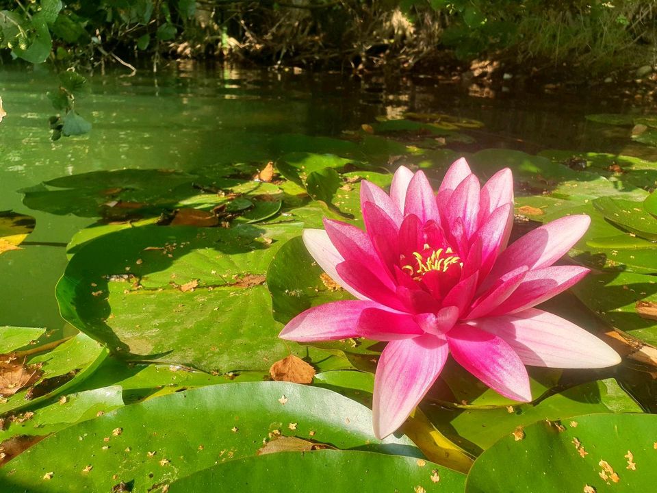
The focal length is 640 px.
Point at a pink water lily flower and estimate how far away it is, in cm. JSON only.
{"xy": [447, 289], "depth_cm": 26.0}
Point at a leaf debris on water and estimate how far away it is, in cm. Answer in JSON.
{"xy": [292, 370], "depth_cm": 29.2}
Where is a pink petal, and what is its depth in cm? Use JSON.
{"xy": [549, 341], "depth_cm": 24.9}
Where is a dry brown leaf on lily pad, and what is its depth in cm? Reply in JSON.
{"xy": [290, 445], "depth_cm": 24.3}
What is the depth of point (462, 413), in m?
0.26
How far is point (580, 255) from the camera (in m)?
0.36
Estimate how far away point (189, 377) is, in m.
0.29
